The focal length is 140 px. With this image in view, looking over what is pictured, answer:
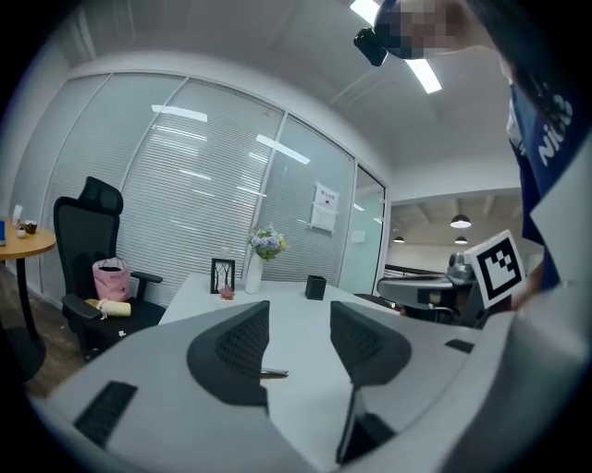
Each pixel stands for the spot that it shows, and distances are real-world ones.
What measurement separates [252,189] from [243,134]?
51.7 cm

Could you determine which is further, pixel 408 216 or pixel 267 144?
pixel 408 216

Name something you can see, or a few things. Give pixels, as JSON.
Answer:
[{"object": "clip", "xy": [274, 373]}]

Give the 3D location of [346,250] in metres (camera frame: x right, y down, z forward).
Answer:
(0.579, 0.171, 1.615)

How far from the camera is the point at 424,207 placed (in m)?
3.55

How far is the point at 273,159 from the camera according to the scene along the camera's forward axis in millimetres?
1143

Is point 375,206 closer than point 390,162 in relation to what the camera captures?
Yes

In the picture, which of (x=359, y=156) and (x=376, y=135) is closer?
(x=359, y=156)

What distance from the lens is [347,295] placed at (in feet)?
2.89

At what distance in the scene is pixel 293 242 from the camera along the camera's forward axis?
1.27 metres

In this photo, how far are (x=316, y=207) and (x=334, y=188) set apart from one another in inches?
14.09

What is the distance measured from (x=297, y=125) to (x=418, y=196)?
2.08 m

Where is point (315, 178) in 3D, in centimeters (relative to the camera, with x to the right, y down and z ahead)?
(18.6, -60.2, 138.2)

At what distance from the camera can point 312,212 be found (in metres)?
1.36

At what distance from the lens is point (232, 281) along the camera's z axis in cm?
60.1

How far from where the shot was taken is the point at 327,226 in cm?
147.0

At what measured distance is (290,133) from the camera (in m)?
1.23

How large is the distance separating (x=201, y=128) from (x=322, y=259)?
1.64m
